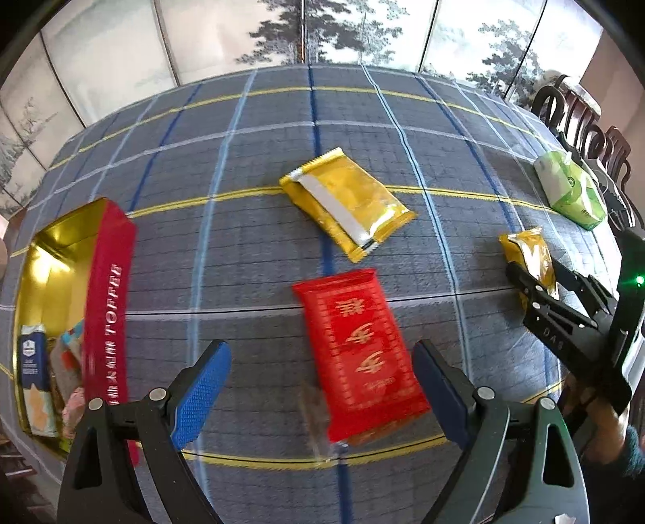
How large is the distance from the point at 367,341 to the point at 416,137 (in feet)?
0.83

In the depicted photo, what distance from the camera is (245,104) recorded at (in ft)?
0.91

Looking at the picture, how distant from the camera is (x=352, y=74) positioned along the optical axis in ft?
1.08

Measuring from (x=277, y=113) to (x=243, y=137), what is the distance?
6.1cm

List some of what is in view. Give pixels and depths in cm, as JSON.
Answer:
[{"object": "red toffee tin", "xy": [109, 306], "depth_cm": 14.1}, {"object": "red packet", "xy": [359, 355], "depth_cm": 13.8}]

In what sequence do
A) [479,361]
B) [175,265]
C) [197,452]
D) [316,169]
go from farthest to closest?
[316,169], [175,265], [479,361], [197,452]

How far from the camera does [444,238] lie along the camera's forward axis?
0.657ft

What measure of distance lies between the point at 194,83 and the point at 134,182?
28.0 cm

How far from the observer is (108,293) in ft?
0.47

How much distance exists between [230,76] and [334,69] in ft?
0.63

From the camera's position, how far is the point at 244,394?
148 mm

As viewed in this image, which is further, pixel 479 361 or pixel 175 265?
pixel 175 265

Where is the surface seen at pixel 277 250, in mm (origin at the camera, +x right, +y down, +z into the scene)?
(-34, -18, 189)

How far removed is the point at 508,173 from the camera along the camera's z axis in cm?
24.8

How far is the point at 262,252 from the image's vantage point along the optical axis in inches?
7.42

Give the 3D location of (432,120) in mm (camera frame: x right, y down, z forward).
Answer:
(158, -219, 278)

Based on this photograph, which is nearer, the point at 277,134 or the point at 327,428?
the point at 327,428

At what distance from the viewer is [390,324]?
14.9 centimetres
